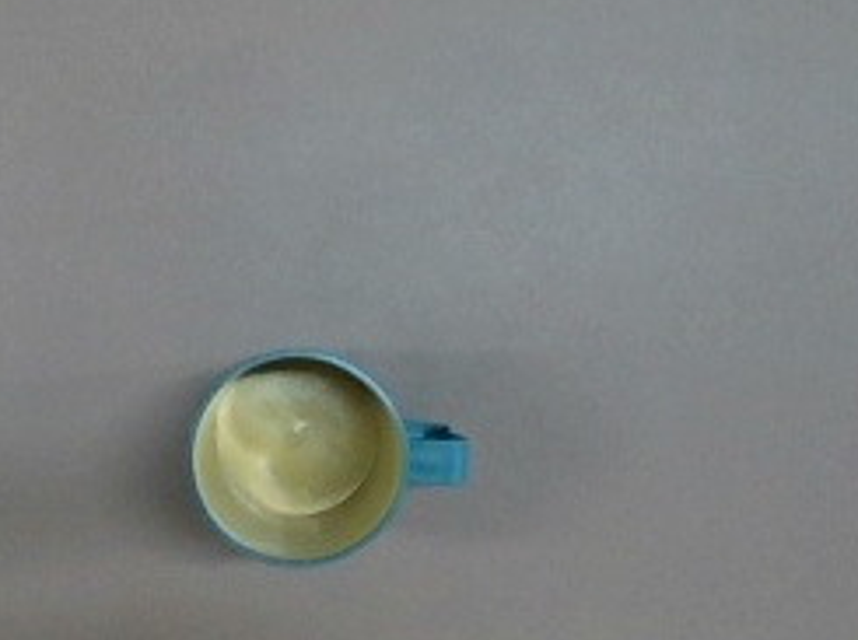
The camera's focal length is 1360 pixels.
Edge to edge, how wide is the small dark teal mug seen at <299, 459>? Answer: 9.6 centimeters
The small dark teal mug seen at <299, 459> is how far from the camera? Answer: 59.9 centimeters
